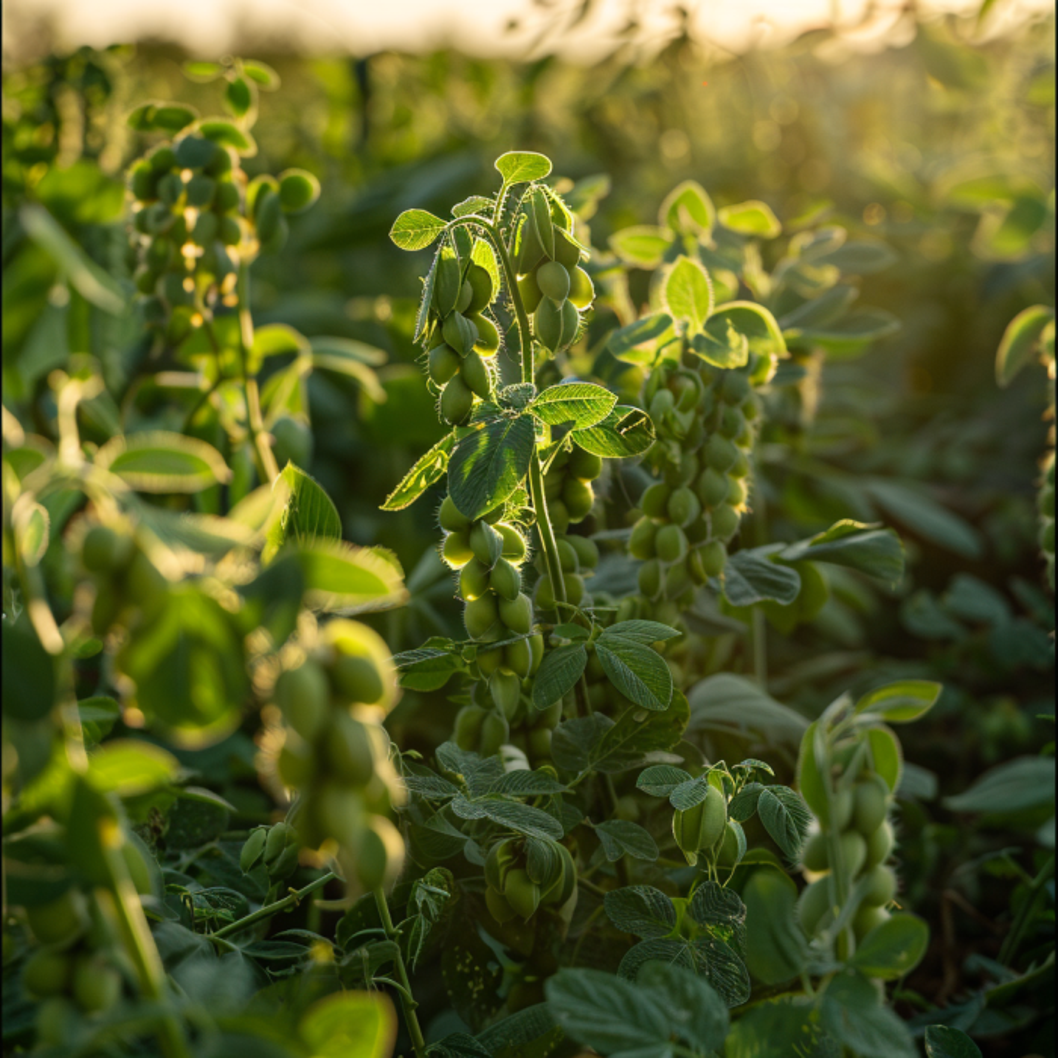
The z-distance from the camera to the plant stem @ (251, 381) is 63.0 centimeters.
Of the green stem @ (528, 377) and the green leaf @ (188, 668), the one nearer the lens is the green leaf.
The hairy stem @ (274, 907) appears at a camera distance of 43.3 centimeters.
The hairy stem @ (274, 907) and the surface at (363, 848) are 11.4 centimeters apart.
